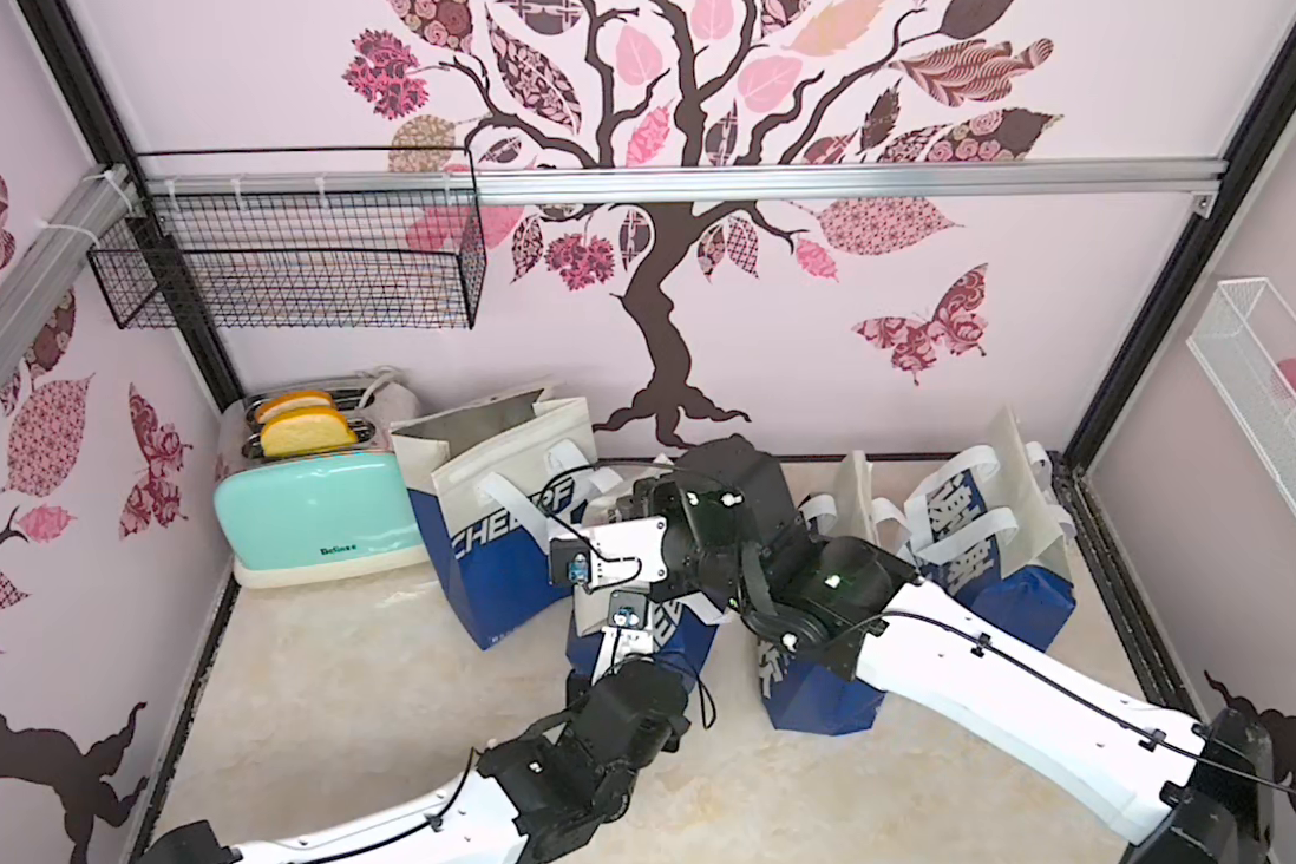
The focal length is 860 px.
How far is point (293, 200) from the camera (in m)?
0.928
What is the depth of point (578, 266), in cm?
105.2
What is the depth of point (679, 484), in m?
0.555
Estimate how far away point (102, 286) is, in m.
0.837
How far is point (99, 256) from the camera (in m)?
0.832
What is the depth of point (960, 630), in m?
0.511
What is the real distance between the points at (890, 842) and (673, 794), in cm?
23.0
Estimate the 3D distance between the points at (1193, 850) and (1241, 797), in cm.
9.5
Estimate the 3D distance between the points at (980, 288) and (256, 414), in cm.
90.4
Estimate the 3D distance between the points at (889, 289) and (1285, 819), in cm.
72.8
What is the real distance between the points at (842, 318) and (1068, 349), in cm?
32.2
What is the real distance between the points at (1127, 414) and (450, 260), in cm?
92.6
